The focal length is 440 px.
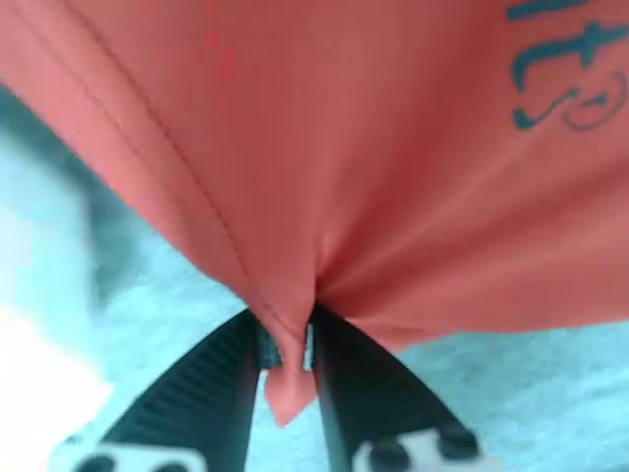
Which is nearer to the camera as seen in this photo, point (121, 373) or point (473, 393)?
point (121, 373)

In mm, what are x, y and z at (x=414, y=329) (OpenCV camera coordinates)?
(29, 27, 128)

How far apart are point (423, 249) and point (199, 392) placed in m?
0.06

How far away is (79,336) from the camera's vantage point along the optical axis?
0.08 metres

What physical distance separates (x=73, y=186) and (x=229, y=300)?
4.5 cm

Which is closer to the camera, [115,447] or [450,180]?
[115,447]

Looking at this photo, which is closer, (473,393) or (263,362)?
(263,362)

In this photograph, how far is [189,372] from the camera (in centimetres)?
9.8

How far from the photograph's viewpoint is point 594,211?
0.10m

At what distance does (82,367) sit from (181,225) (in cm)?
3.4

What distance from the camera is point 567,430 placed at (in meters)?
0.20

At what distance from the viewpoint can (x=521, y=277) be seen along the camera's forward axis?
116 mm

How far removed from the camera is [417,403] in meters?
0.09

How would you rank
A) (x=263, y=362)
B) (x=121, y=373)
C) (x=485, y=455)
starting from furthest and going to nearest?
(x=121, y=373) > (x=263, y=362) > (x=485, y=455)

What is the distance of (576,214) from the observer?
4.13 inches

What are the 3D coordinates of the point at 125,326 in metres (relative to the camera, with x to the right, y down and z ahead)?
(-0.052, 0.025, 0.124)

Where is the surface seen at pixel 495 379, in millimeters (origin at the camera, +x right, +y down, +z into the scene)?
(66, 51, 161)

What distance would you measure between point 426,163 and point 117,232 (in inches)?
2.78

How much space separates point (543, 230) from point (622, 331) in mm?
69

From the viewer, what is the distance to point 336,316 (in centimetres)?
11.9

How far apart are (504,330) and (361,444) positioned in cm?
6.9

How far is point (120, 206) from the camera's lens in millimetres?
93

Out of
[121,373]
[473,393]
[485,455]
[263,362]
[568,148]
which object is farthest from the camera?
[473,393]
